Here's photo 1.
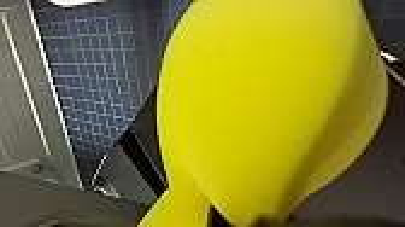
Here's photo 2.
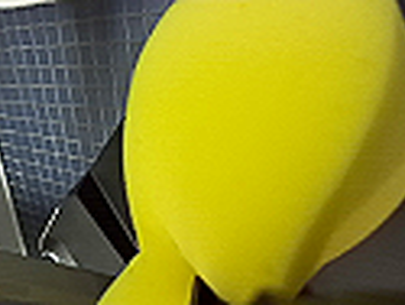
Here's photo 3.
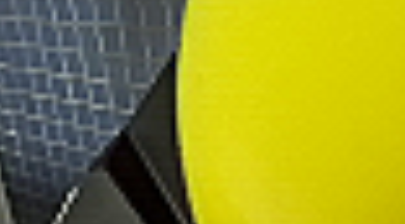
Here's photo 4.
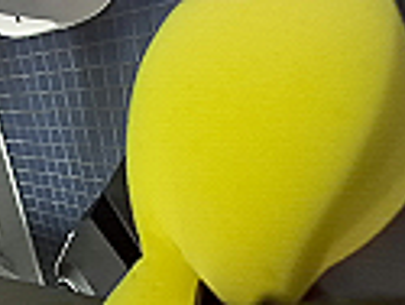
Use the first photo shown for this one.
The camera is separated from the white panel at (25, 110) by 91 centimetres.
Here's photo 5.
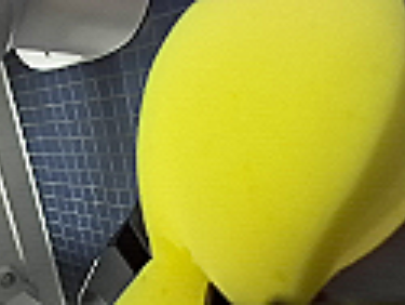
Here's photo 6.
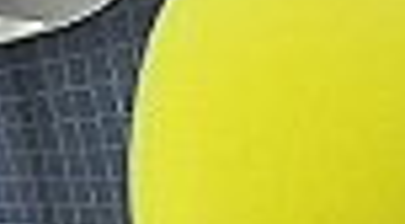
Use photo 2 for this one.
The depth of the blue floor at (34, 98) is 80 centimetres.
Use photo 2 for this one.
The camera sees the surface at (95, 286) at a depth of 23 centimetres.
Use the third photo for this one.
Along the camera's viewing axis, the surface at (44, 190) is 110 centimetres out.
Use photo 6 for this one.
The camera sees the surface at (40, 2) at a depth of 67 centimetres.
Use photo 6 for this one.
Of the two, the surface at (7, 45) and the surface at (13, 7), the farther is the surface at (7, 45).
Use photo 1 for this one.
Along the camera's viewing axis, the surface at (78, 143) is 106 centimetres out.
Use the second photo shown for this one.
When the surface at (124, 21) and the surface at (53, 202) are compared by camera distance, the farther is the surface at (53, 202).
